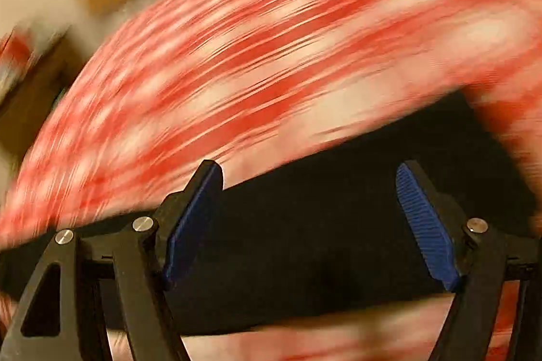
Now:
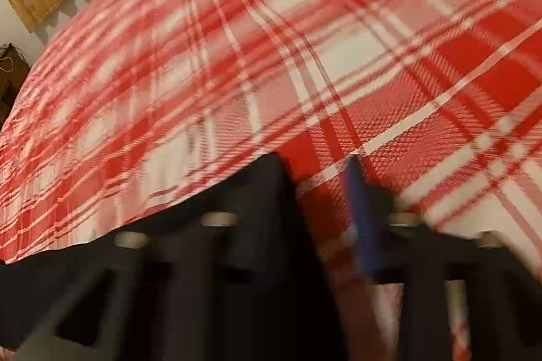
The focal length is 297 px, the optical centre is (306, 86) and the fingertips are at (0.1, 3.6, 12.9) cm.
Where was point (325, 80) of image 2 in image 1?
[474, 52]
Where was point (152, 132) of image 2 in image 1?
[296, 91]
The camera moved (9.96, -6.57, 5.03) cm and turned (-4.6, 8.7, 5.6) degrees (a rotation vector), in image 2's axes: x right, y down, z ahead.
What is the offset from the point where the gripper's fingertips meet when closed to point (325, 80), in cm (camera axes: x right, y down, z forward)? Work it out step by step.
In image 1: (474, 52)
Lens distortion: too large to triangulate
Depth by eye ≈ 20.8 cm
Right of the camera = (x - centre x) · depth / focal length = (325 - 306) · 20.8 / 297 = 1.3 cm
Down from the camera = (y - centre y) · depth / focal length = (80 - 86) · 20.8 / 297 = -0.4 cm
Offset = (right, down, depth) - fingertips = (1.3, -0.4, 20.8) - (0.1, 3.6, 12.9) = (1.2, -4.0, 7.9) cm
Between the fingers? no
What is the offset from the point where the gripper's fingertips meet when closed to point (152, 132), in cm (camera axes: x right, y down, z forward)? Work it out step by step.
In image 1: (296, 91)
Lens distortion: too large to triangulate
Depth by eye ≈ 28.0 cm
Right of the camera ≈ -16.3 cm
Down from the camera ≈ 4.9 cm
Offset = (right, down, depth) - fingertips = (-16.3, 4.9, 28.0) - (0.1, 3.6, 12.9) = (-16.4, 1.3, 15.1) cm
Between the fingers? no
